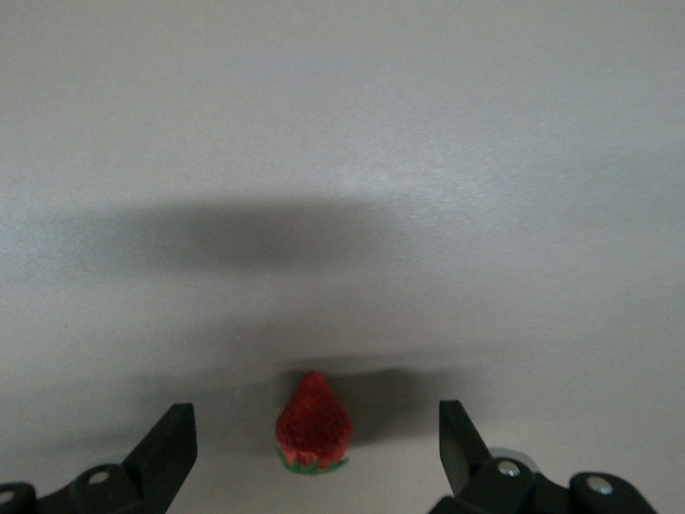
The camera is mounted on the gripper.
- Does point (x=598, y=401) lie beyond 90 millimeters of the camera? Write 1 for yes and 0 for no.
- 1
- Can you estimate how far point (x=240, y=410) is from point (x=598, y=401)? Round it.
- About 16 centimeters
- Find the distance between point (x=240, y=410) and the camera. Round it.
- About 18 centimeters
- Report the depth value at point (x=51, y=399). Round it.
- About 18 centimeters
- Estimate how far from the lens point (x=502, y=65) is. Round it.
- About 17 centimeters
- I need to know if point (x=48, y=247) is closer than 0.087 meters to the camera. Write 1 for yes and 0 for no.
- 0
